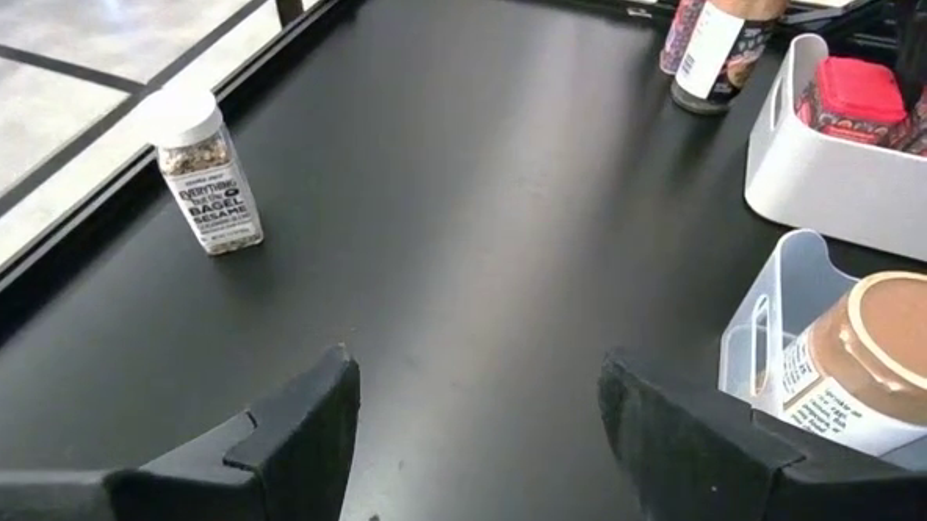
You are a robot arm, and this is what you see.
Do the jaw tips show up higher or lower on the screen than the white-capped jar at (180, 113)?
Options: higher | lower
lower
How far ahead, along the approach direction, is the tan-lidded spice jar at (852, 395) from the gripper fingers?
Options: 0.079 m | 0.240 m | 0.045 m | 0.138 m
0.079 m
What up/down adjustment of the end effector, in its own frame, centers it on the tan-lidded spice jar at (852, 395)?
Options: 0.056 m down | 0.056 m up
0.056 m down
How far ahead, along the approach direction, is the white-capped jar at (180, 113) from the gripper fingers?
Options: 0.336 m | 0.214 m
0.214 m
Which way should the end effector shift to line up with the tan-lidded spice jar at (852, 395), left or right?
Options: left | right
right
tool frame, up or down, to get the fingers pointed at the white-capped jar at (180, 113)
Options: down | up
up
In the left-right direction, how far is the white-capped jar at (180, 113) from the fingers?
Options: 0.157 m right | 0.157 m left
0.157 m left
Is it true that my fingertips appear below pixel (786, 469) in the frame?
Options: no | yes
no
